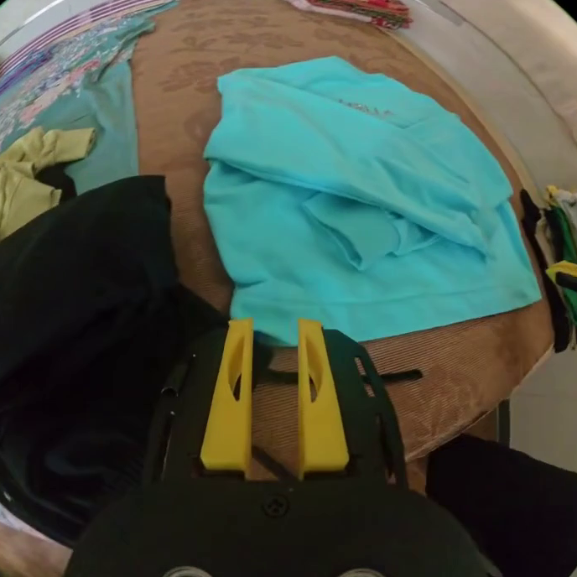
farther from viewpoint pixel [351, 461] vs pixel [411, 452]	pixel [411, 452]
distance from camera to pixel [291, 348]	21.4cm
depth reading for pixel [382, 359]	23.4cm
pixel [261, 221] z-depth	25.1cm
pixel [197, 151] depth estimate	28.4cm
range to pixel [330, 293]	24.2cm
